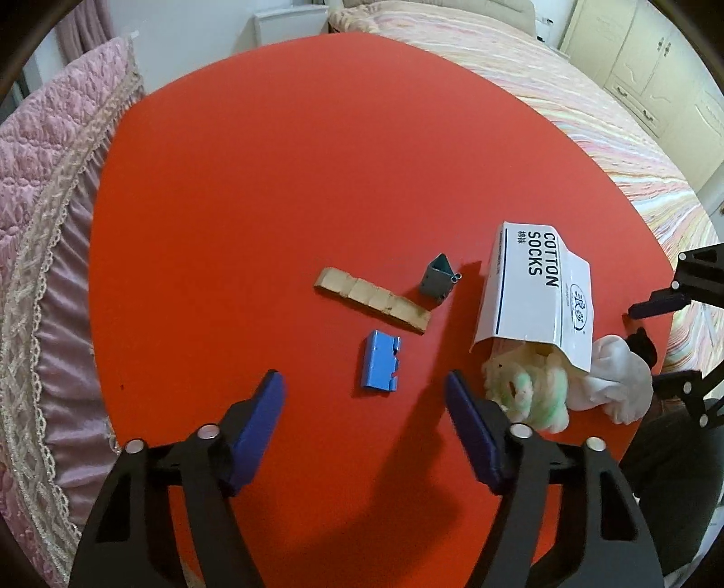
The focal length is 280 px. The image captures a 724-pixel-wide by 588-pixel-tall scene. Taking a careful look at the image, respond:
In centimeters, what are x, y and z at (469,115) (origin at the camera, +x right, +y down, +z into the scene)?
(10.8, -19.8, 22.4)

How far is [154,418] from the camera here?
0.352 feet

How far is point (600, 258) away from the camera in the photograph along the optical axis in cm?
16.5

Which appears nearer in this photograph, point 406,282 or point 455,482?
point 455,482

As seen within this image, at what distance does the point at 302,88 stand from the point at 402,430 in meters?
0.329

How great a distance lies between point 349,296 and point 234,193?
112 mm

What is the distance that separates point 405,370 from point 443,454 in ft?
0.147

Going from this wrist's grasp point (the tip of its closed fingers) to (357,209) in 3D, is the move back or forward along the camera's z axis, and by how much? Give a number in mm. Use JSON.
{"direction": "forward", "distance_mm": 31}

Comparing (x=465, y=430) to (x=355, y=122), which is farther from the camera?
(x=355, y=122)

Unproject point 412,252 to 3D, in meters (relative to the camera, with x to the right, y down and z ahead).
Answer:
(0.026, -0.030, 0.152)

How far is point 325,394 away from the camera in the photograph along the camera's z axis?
12.1 centimetres

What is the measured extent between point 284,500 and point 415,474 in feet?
0.200

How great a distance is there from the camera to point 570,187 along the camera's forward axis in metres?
0.195

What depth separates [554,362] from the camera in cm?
9.7

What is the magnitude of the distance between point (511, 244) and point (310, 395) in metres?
0.118

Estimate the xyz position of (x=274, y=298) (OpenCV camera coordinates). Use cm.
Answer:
(-4.6, -0.4, 13.7)

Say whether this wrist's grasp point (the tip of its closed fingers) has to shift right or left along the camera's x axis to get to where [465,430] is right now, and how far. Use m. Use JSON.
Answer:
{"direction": "right", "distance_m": 0.036}

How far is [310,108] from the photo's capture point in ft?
0.690

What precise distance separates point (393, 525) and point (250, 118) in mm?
322

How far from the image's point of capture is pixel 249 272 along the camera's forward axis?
0.142 metres

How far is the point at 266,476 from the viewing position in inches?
4.08

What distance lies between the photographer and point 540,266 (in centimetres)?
10.7

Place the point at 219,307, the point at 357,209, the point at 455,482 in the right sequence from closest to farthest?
the point at 455,482 < the point at 219,307 < the point at 357,209

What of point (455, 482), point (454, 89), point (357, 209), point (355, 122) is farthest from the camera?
point (454, 89)

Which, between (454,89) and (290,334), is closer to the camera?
(290,334)

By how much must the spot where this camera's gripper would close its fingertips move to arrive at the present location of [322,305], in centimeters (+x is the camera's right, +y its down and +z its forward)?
(-2.1, -3.5, 0.6)

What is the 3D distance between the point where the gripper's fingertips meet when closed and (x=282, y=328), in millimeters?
47
